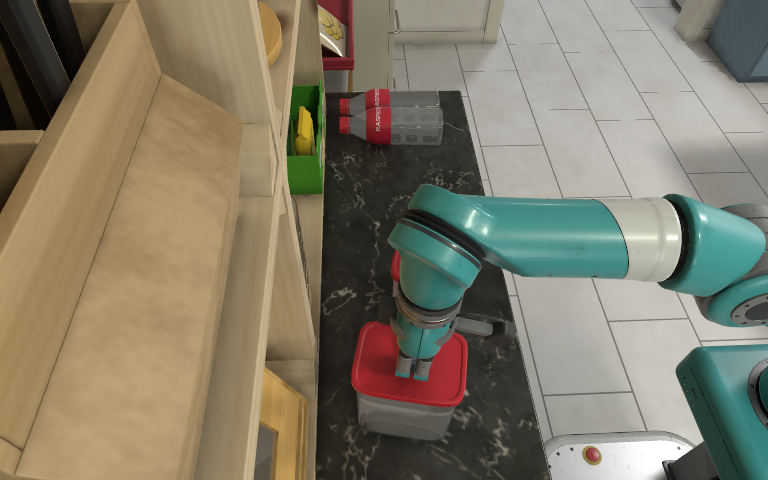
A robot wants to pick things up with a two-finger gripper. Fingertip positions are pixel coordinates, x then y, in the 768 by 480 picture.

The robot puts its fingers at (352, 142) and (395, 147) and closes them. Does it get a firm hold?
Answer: No

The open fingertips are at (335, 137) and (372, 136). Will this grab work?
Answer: No

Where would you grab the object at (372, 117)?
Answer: [[357, 126], [399, 129]]

